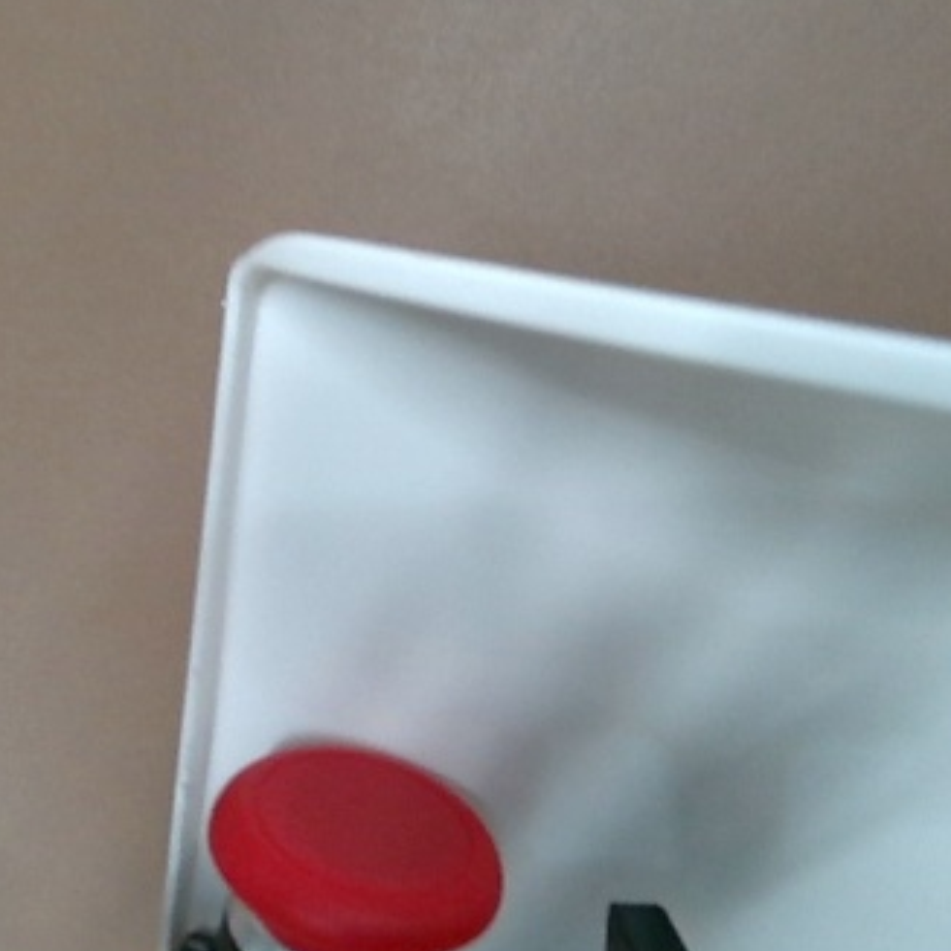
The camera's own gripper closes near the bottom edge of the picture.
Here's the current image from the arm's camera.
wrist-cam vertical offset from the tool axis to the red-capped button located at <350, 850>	16 millimeters up
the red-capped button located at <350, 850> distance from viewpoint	154 millimeters
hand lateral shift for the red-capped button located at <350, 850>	9 millimeters right
